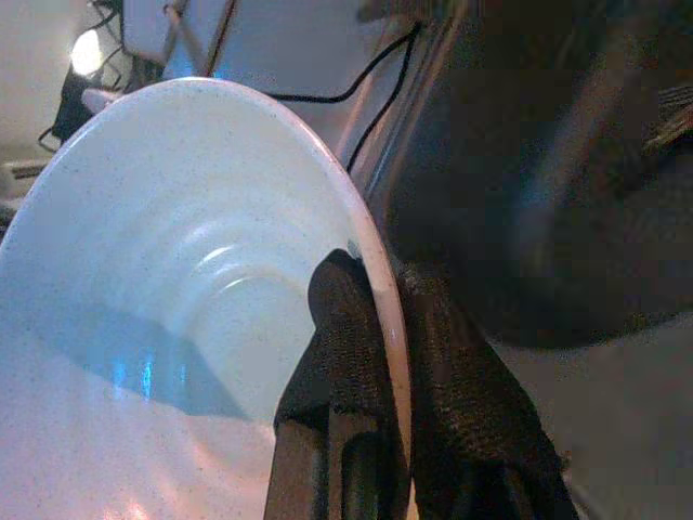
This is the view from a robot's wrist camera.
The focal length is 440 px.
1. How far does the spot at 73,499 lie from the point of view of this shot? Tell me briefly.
The distance from the camera to the spot at 73,499 is 14.9 cm.
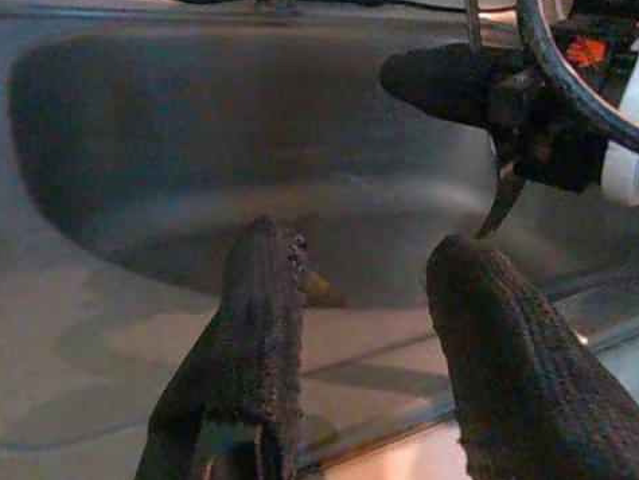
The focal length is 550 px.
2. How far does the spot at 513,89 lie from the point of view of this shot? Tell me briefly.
The distance from the camera to the spot at 513,89 is 18.6 cm.
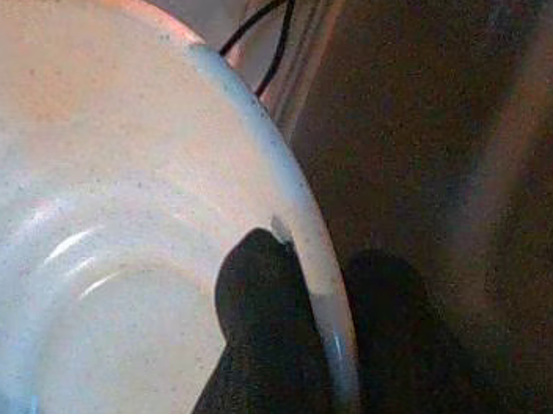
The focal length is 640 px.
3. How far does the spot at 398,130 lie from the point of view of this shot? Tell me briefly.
The distance from the camera to the spot at 398,130 is 43.7 cm.
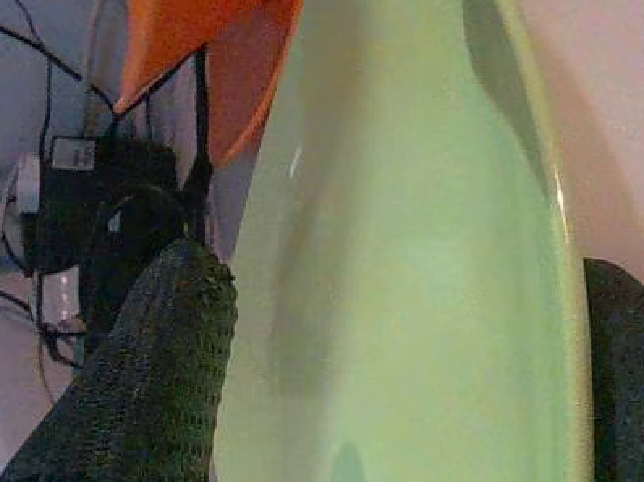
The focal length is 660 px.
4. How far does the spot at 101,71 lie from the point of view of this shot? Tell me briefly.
The distance from the camera to the spot at 101,71 is 54.3 cm.
